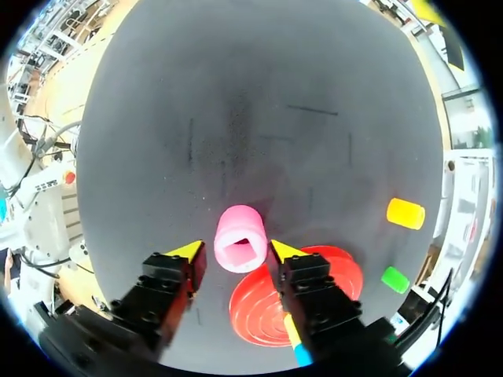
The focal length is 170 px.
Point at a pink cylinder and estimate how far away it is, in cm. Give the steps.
Location: (240, 239)
Opposite edges: (214, 239), (266, 239)
Apparent size = 266 − 214 = 52 px
Actual size ≈ 3.3 cm
Distance = focal length × actual size / apparent size = 170 × 3.3 / 52 = 10.8 cm
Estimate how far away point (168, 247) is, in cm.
15.4
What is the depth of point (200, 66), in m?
0.133
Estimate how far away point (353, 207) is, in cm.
14.4
